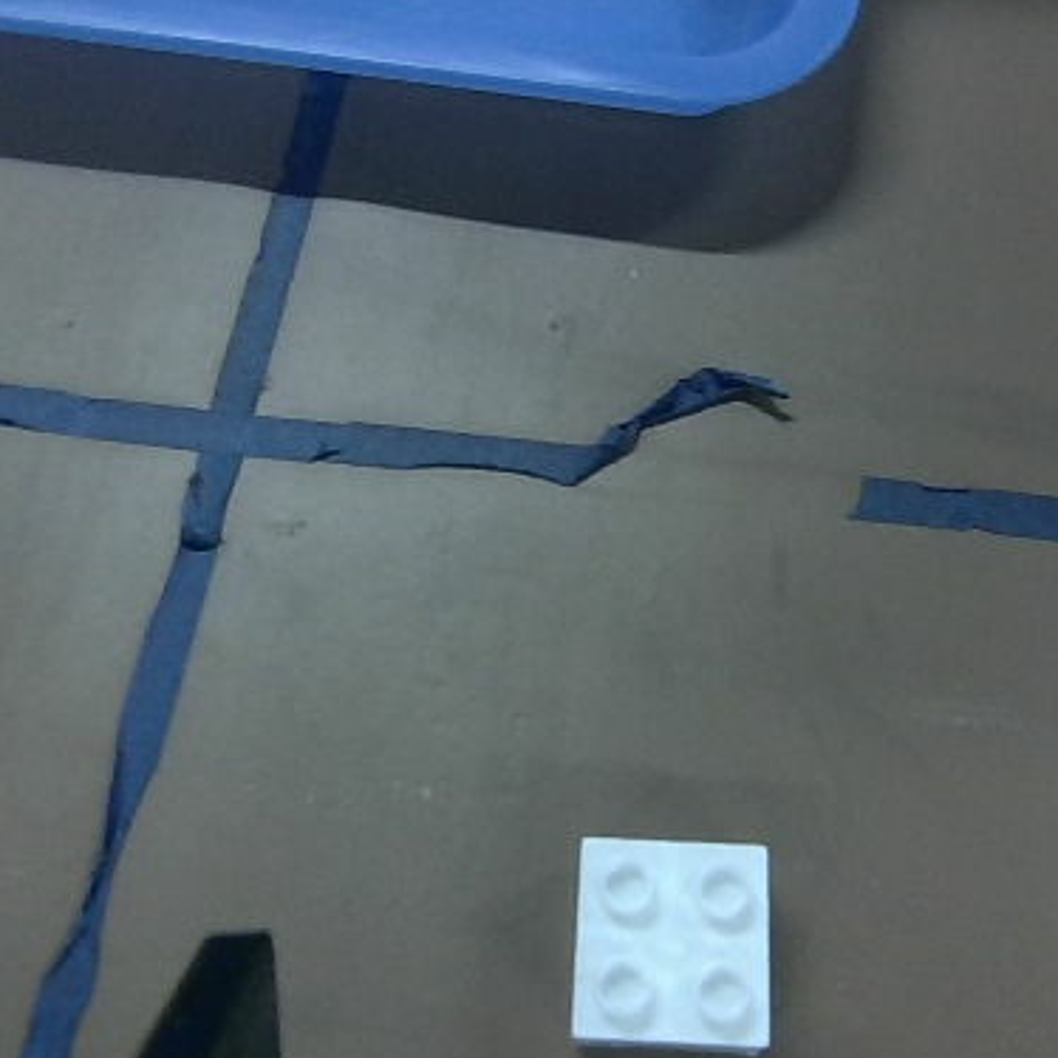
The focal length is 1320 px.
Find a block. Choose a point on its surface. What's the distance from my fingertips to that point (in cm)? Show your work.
Where the fingertips would meet: pixel (668, 960), depth ≈ 16.0 cm
Block: pixel (669, 960), depth ≈ 21.3 cm
Forward = object depth − fingertip depth = 21.3 − 16.0 = 5.3 cm
Right of the fingertips ≈ 0.4 cm
Down from the fingertips ≈ 1.9 cm
Total distance = √(forward² + right² + down²) = √(5.3² + 0.4² + 1.9²) = 5.6 cm
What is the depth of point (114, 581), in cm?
26.9
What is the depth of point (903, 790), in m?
0.245
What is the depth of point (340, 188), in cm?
31.1
